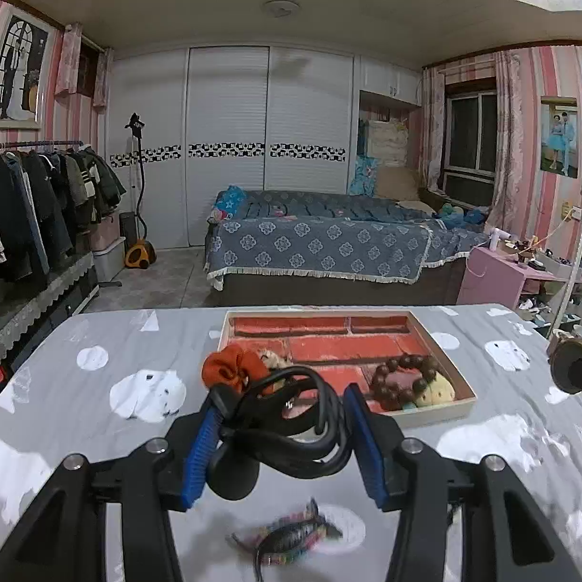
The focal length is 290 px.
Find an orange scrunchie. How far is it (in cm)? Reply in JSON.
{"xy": [232, 367], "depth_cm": 30.9}
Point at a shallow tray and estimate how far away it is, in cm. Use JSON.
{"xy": [435, 414], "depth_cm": 30.4}
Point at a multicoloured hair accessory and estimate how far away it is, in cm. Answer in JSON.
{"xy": [287, 539], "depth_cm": 18.6}
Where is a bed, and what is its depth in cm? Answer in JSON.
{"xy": [321, 248], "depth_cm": 155.3}
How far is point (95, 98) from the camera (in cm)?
209.7
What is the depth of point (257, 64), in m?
2.461
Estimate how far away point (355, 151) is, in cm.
313.3
